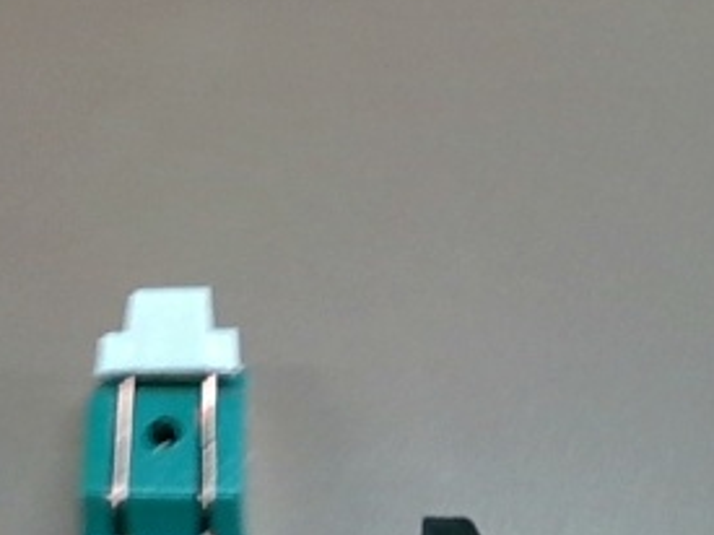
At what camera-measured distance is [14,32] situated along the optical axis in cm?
38.1

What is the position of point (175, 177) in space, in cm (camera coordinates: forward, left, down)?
(35.3, 6.5, -3.2)

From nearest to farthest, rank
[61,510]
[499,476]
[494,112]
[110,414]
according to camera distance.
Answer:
1. [110,414]
2. [61,510]
3. [499,476]
4. [494,112]

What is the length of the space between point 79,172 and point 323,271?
3.72 inches

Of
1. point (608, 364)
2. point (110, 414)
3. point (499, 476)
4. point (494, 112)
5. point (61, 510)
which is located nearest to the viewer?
point (110, 414)

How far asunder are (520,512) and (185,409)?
10.6 centimetres

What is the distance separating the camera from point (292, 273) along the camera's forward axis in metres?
0.339

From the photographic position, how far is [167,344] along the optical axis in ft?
0.900

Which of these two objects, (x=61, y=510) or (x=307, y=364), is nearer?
(x=61, y=510)

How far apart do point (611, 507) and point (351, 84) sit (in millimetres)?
172

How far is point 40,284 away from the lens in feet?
1.070

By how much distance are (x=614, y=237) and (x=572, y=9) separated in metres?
0.109

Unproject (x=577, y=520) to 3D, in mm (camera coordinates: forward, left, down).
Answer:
(308, -61, 71)

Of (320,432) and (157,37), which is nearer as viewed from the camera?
(320,432)

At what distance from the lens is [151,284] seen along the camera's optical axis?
331 mm

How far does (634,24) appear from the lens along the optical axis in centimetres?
41.4

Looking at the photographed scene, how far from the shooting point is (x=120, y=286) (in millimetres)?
329

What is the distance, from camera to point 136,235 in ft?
1.114

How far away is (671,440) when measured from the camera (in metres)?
0.324

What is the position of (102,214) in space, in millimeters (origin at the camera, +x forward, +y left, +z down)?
(342, 89, -18)

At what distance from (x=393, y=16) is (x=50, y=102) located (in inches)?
5.55

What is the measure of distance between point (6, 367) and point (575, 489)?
6.87 inches

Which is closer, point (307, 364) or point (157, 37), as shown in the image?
point (307, 364)
